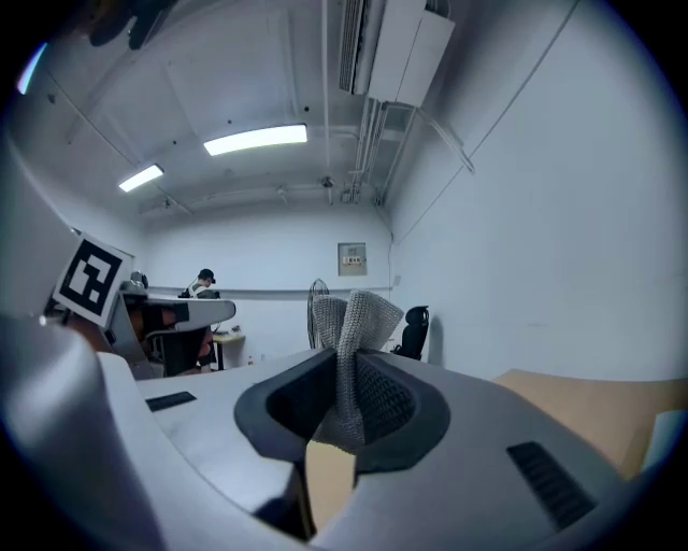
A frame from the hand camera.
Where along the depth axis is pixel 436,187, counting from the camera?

around 1.36 metres

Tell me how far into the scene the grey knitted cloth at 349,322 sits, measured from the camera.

around 0.10 metres

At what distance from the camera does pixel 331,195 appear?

around 2.56 metres

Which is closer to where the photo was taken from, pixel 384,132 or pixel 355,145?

pixel 384,132

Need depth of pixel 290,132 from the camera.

around 1.31 metres

